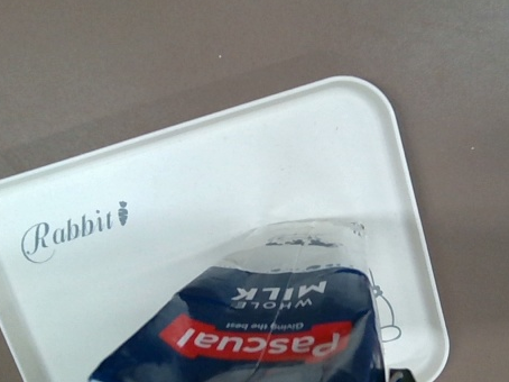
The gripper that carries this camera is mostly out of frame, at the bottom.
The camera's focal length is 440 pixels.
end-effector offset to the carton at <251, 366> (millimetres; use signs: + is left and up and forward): (2, 30, -54)
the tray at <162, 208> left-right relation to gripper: left
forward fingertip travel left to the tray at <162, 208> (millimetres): 132
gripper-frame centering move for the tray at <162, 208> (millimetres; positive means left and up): (79, 54)
